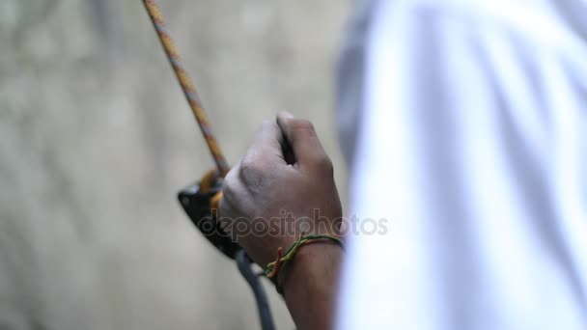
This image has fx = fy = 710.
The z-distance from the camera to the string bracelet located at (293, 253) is 55 cm.
